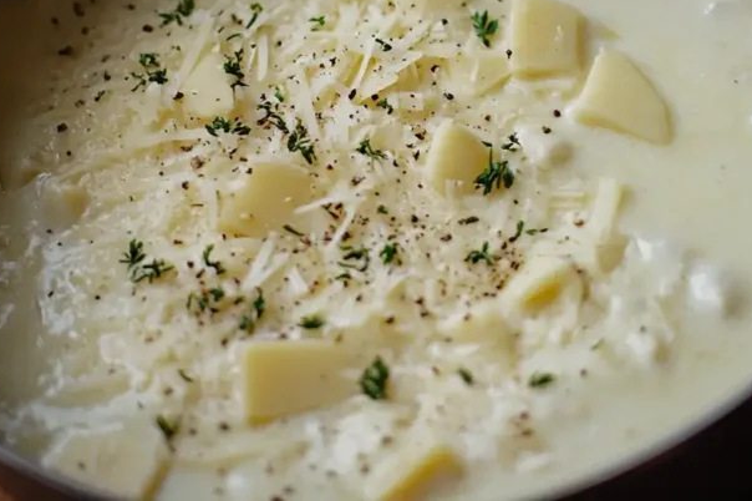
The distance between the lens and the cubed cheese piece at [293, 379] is 15.9 inches.
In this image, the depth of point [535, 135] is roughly 17.3 inches.
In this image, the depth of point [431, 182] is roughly 17.0 inches.
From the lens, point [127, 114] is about 17.9 inches away.
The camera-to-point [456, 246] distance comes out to 16.7 inches.
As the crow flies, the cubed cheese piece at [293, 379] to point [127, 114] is 3.2 inches.
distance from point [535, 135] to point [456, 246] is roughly 1.3 inches
